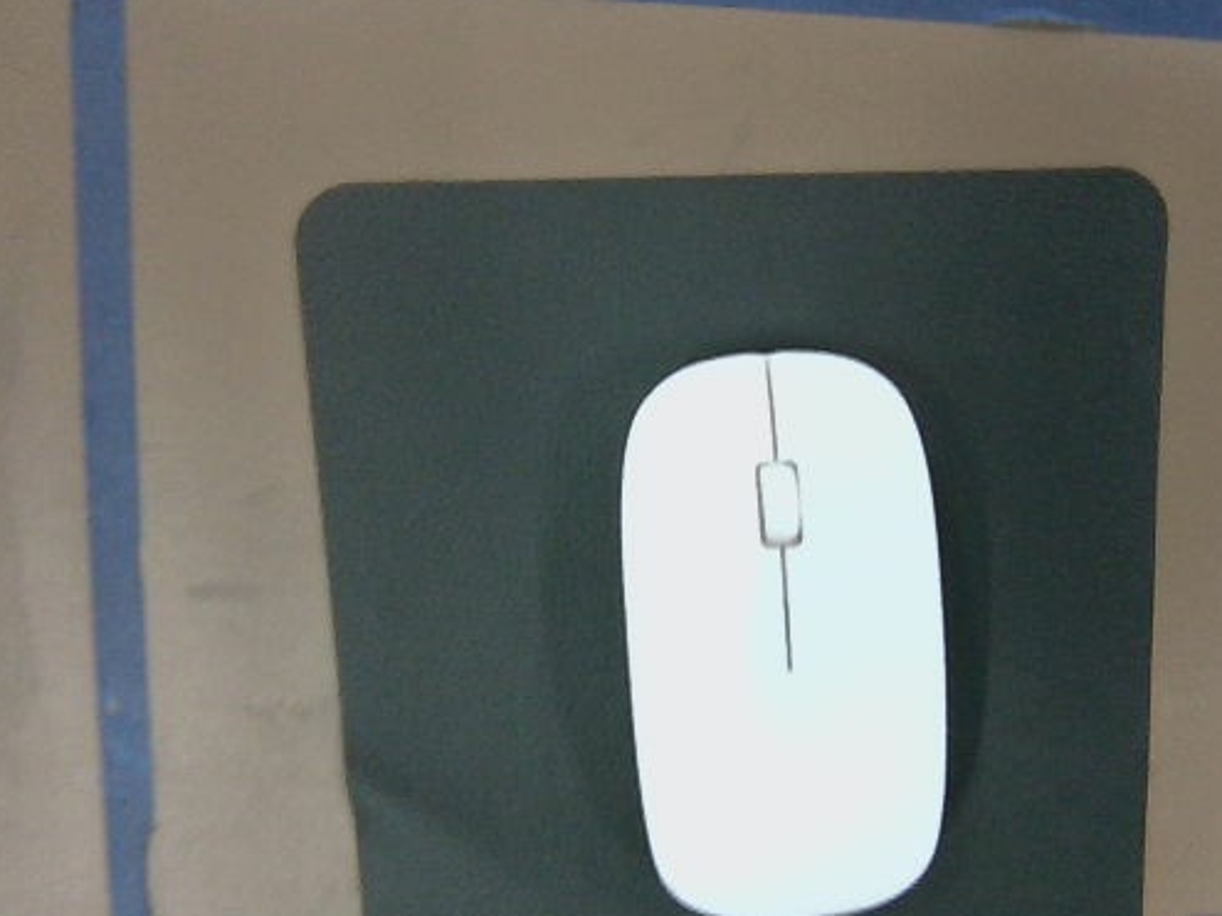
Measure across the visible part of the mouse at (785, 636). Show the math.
Real size: about 5.7 cm
Opposite edges: (628, 645), (941, 628)
Size in the image = sqrt((941 - 628)^2 + (645 - 628)^2) = 313 px
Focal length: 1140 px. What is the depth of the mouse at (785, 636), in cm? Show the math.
Distance from the camera = focal length * real size / size in the image = 1140 * 5.7 / 313 = 20.8 cm
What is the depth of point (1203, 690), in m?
0.238
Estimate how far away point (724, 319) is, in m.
0.220
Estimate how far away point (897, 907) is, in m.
0.242
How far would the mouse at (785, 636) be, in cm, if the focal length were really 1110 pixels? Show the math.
Distance from the camera = focal length * real size / size in the image = 1110 * 5.7 / 313 = 20.2 cm
